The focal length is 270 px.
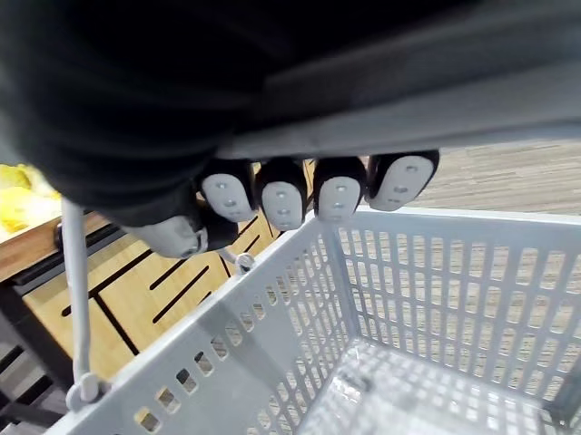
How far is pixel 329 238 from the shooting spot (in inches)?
12.09

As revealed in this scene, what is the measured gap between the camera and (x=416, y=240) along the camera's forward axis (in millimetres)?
242

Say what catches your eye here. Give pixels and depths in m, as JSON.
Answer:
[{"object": "thin handle", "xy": [79, 299], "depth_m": 0.131}]

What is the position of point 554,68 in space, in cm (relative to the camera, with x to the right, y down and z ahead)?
(4.2, -2.5, 4.1)

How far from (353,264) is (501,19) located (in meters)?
0.279

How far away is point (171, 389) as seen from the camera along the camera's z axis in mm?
166

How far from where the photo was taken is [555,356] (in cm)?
22.5

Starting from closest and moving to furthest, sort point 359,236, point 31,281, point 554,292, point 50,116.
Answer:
point 50,116
point 554,292
point 359,236
point 31,281

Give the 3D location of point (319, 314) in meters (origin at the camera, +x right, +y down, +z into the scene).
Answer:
(0.038, 0.092, 0.291)

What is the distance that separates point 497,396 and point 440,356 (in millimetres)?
58

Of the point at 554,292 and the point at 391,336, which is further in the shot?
the point at 391,336

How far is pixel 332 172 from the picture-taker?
7.5 centimetres

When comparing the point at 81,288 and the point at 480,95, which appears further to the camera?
the point at 81,288

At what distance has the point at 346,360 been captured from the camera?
1.157ft

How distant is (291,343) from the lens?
0.862 feet

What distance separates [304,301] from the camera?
27.2 cm

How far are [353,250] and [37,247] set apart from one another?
0.578 m

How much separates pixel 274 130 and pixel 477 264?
8.96 inches
